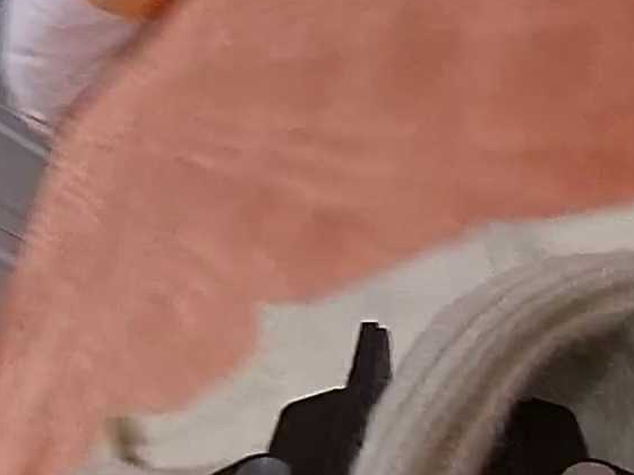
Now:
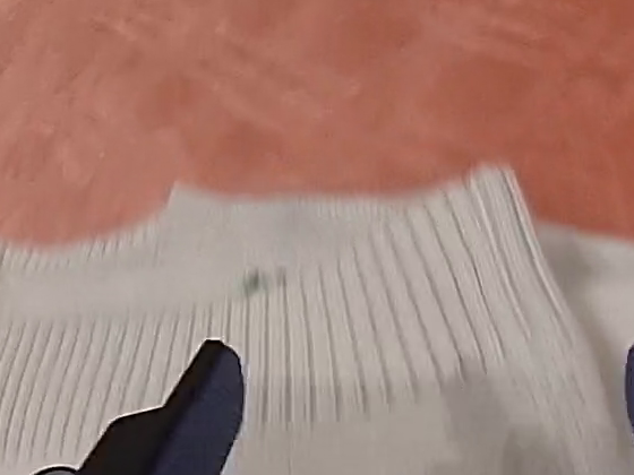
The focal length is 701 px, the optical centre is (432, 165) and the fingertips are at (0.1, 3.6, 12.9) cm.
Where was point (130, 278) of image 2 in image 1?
[253, 412]
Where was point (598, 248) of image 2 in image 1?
out of view
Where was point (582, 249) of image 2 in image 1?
out of view
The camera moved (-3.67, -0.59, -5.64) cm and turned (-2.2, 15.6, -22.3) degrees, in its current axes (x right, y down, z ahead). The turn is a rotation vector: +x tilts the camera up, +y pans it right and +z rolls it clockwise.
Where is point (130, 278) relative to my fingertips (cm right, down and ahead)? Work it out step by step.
In image 1: (253, 412)
Lens distortion: significant, but it mostly cancels in the depth
With the camera's turn undone = (253, 412) rotated by (2.2, -15.6, 22.3) degrees = (-54, 277)
Disparity in x = -54 - 130 = -184 px
Pixels from centre = -54 - 432 = -486 px
Depth = (focal length * move right - pixels from centre * move ahead) / disparity = (701 * (-3.67) - (-486) * (-5.64)) / (-184) = (-2572.67 - 2741.04) / (-184) = -5313.71 / (-184) = 28.9 cm
Right of the camera ~ -13.4 cm
Down from the camera ~ 5.1 cm
From the fingertips = (right, down, depth) - fingertips = (-13.4, 5.1, 28.9) - (0.1, 3.6, 12.9) = (-13.5, 1.5, 16.0) cm
Would the fingertips close on that exact spot? no
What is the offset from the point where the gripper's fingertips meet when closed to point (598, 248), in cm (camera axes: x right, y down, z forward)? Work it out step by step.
In image 1: out of view, so can't triangulate
Depth by eye ~ 21.8 cm
Right of the camera ~ 5.3 cm
Down from the camera ~ 2.7 cm
From the fingertips = (right, down, depth) - fingertips = (5.3, 2.7, 21.8) - (0.1, 3.6, 12.9) = (5.2, -0.9, 8.9) cm
Would the fingertips close on that exact spot? no
